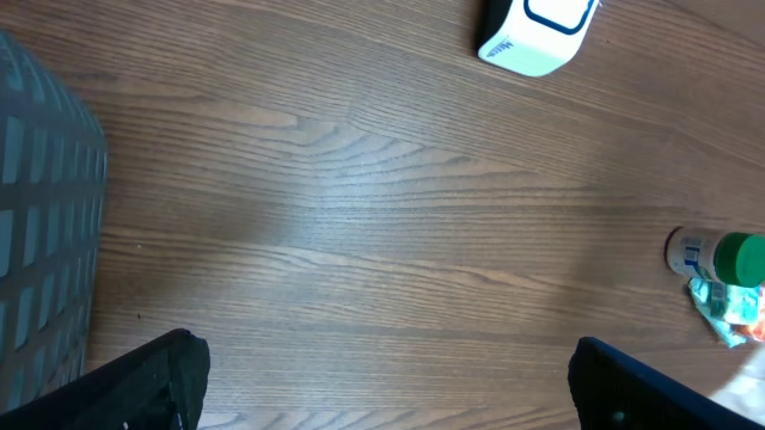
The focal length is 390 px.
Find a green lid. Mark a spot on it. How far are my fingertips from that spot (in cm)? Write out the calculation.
Where the fingertips would meet: at (379, 353), depth ≈ 9.5 cm
Green lid: at (739, 256), depth ≈ 45.3 cm
Ahead = object depth - fingertip depth = 45.3 - 9.5 = 35.8 cm
Right of the fingertips ≈ 42.0 cm
Down from the fingertips ≈ 1.4 cm
Distance = √(ahead² + right² + down²) = √(35.8² + 42.0² + 1.4²) = 55.2 cm
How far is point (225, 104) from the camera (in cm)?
34.1
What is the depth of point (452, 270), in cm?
42.7
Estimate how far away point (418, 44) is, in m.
0.40
